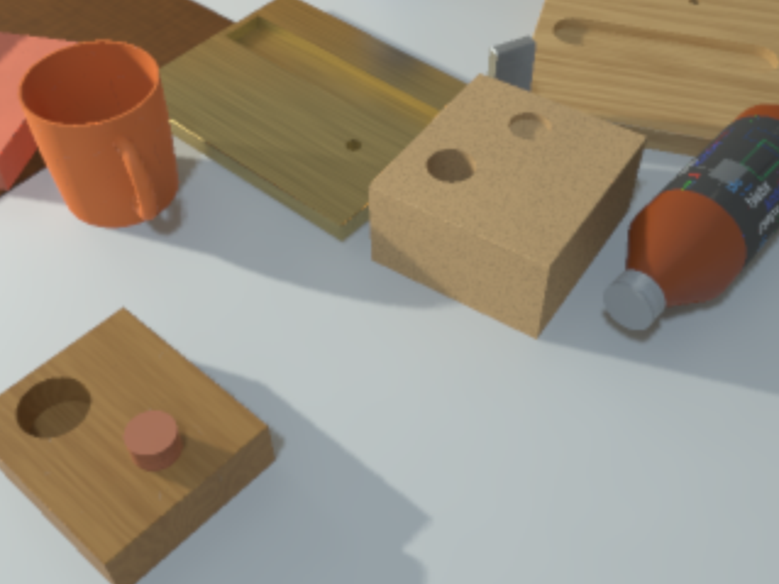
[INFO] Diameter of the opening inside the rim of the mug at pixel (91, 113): 8 cm
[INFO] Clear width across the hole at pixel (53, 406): 4 cm
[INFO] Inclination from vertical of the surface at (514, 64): 1°
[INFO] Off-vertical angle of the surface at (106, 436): 90°
